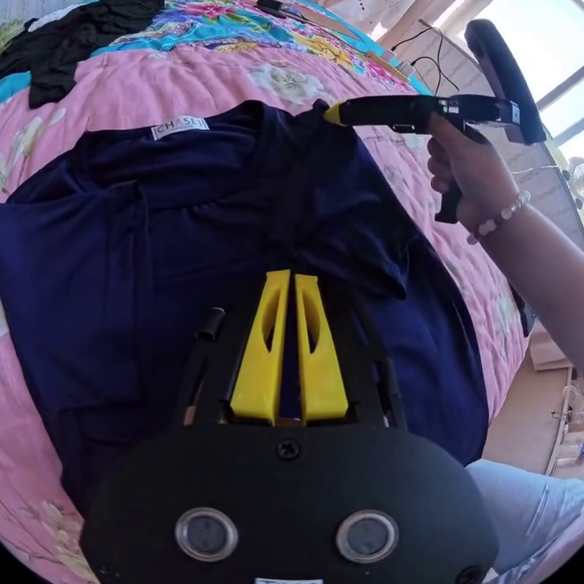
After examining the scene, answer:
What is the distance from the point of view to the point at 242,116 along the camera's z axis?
0.207 m

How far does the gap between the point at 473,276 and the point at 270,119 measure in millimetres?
407

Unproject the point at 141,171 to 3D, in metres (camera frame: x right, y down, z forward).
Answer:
(-0.139, -0.106, 0.161)

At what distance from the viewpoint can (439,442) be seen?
0.215 metres

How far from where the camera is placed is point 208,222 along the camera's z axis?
7.32 inches

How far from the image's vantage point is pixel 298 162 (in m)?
0.225

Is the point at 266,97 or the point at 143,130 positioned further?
the point at 266,97

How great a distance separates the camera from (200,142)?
0.607ft

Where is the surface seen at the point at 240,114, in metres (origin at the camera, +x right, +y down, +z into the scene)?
(-0.061, -0.203, 0.207)

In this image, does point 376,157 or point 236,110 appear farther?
point 376,157

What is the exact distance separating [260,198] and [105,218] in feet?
0.475

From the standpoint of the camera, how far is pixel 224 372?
2.85 inches

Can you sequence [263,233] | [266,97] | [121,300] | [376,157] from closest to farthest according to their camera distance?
[121,300] < [263,233] < [266,97] < [376,157]

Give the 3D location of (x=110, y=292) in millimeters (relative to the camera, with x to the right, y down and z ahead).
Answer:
(-140, 3, 142)

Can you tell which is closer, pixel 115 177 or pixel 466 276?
pixel 115 177

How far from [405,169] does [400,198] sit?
0.089 m

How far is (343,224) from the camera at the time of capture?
22.5cm

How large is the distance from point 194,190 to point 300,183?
0.349 ft

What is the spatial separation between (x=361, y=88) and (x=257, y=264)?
51.3cm

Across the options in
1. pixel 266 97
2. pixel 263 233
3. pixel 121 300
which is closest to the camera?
pixel 121 300

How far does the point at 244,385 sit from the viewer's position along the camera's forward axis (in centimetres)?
7.0

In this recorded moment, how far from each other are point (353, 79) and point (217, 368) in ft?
2.115

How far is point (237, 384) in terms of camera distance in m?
0.070
